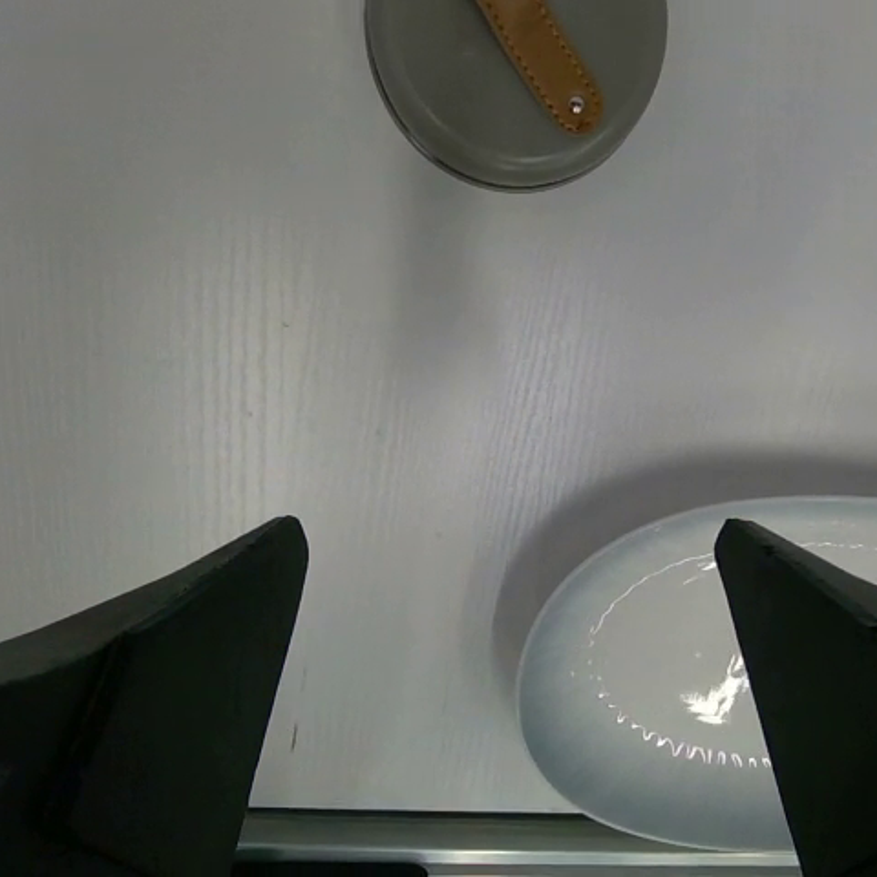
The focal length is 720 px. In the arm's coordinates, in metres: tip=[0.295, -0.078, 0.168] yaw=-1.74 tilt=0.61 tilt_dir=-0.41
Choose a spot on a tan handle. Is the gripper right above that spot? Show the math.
Tan handle: pixel (541, 72)
Where the gripper would land: (458, 387)
Offset right in the image ≈ 0.028 m
Offset up in the image ≈ 0.116 m
Image right, in the arm's axes = (cos(yaw), sin(yaw)) = (cos(-1.74), sin(-1.74)) = (-0.168, -0.986)
Image up, in the arm's axes = (-sin(yaw), cos(yaw)) = (0.986, -0.168)
Move = offset right × image right + offset up × image up = 0.028 × (-0.168, -0.986) + 0.116 × (0.986, -0.168) = (0.110, -0.047) m
Target = tip + move = (0.295, -0.078) + (0.110, -0.047) = (0.405, -0.125) m
Distance to move = √(0.110² + (-0.047)²) = 0.120 m
Lined up (within 0.02 m)? 0.120 ≥ 0.02, so no
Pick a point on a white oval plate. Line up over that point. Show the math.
White oval plate: pixel (638, 717)
Where the gripper would land: (458, 387)
Offset right in the image ≈ 0.086 m
Offset up in the image ≈ -0.166 m
Image right, in the arm's axes = (cos(yaw), sin(yaw)) = (cos(-1.74), sin(-1.74)) = (-0.168, -0.986)
Image up, in the arm's axes = (-sin(yaw), cos(yaw)) = (0.986, -0.168)
Move = offset right × image right + offset up × image up = 0.086 × (-0.168, -0.986) + (-0.166) × (0.986, -0.168) = (-0.178, -0.057) m
Target = tip + move = (0.295, -0.078) + (-0.178, -0.057) = (0.117, -0.135) m
Distance to move = √((-0.178)² + (-0.057)²) = 0.187 m
Lined up already (within 0.02 m)? 0.187 ≥ 0.02, so no
